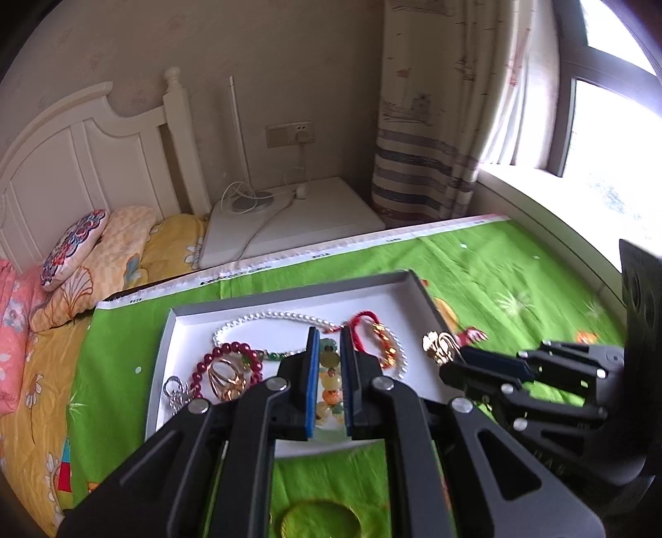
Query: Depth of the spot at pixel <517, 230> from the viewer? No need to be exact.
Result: Approx. 16 inches.
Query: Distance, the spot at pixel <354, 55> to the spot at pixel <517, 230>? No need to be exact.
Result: Approx. 32 inches.
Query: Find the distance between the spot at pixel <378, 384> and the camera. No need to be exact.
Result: Approx. 3 inches.
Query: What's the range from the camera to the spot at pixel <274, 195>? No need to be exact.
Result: Approx. 34 inches.
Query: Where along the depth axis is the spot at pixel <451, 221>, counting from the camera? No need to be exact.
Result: Approx. 17 inches.
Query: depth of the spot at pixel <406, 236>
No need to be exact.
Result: Approx. 16 inches.
